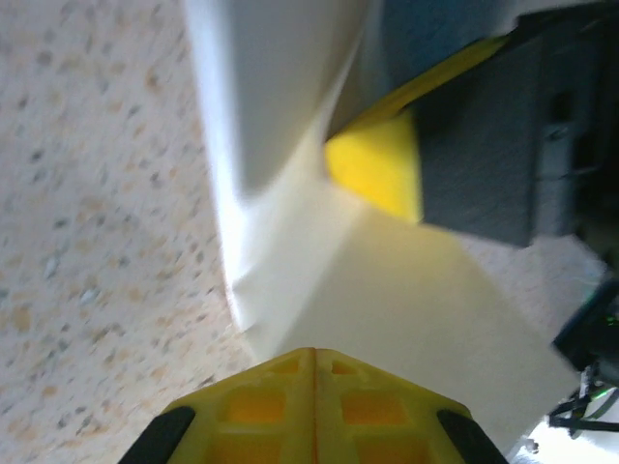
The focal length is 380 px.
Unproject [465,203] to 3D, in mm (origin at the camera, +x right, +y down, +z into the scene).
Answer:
(46, -8, 110)

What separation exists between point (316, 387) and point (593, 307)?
0.421 meters

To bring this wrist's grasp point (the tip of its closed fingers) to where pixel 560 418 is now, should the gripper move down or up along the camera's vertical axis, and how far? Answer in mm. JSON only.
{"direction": "down", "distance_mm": 126}

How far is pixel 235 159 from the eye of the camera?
11.4 cm

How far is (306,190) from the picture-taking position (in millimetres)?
132

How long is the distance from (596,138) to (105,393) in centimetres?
14.9

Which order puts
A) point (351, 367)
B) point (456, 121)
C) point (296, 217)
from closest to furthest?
point (351, 367) < point (456, 121) < point (296, 217)

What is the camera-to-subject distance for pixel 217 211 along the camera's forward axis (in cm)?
11.2

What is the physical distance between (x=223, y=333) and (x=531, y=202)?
0.100 meters

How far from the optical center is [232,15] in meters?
0.107

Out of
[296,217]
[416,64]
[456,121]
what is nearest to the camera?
[456,121]

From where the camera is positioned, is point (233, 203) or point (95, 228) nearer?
point (95, 228)

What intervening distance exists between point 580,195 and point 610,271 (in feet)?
0.078

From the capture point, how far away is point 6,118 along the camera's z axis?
7.9 cm

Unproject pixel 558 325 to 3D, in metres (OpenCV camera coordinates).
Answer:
(0.215, 0.081, 0.321)

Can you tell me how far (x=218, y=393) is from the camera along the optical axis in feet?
0.226

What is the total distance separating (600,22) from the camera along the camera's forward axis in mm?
91

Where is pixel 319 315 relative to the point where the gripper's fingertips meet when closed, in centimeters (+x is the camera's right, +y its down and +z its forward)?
(0.3, -0.2, 5.1)

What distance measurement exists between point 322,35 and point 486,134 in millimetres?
65

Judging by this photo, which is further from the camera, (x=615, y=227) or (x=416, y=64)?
(x=416, y=64)

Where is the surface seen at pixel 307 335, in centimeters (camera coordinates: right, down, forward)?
(-0.1, 3.9, 14.1)

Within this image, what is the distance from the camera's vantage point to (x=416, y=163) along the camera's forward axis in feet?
0.352

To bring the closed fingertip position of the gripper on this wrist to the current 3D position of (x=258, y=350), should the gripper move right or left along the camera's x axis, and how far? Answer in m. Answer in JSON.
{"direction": "left", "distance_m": 0.019}

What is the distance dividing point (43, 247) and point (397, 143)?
9.3 cm

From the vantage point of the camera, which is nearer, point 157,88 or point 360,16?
point 157,88

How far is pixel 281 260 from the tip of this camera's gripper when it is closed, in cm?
4.5

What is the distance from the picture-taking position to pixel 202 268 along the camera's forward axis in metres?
0.112
